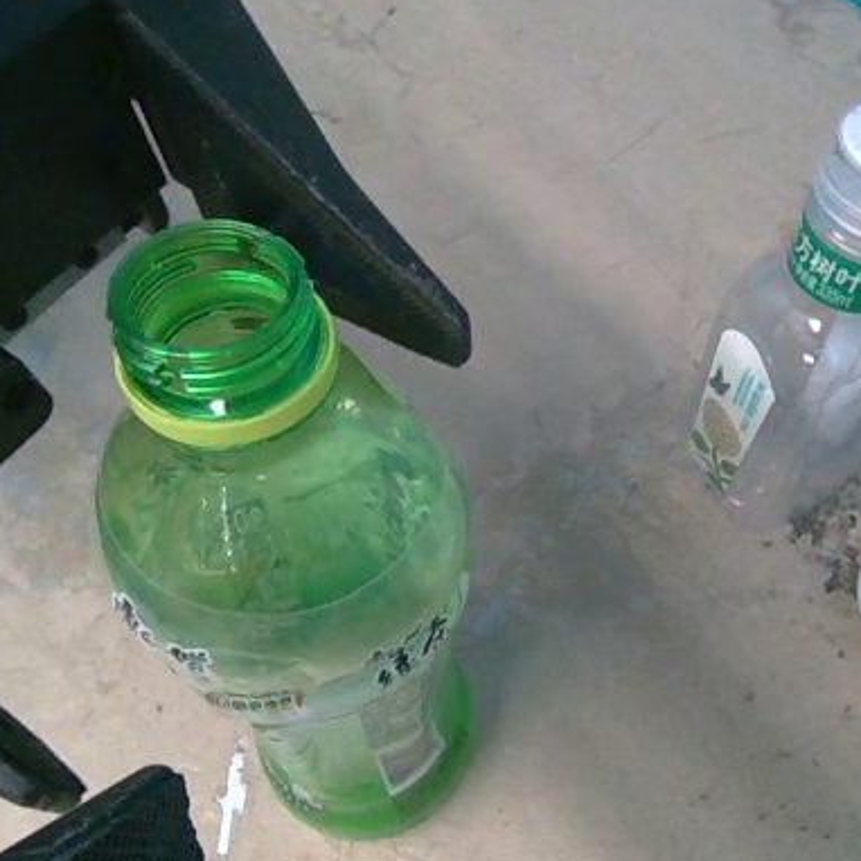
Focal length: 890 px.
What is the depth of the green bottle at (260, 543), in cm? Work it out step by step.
Real span ≈ 6.2 cm
Edges: (138, 632), (423, 426)
Span in pixels = √((423 - 138)² + (632 - 426)²) = 352 px
Distance = focal length · real span / span in pixels = 890 · 6.2 / 352 = 15.7 cm
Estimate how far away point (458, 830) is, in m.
0.292
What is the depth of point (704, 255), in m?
0.435
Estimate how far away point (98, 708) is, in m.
0.301
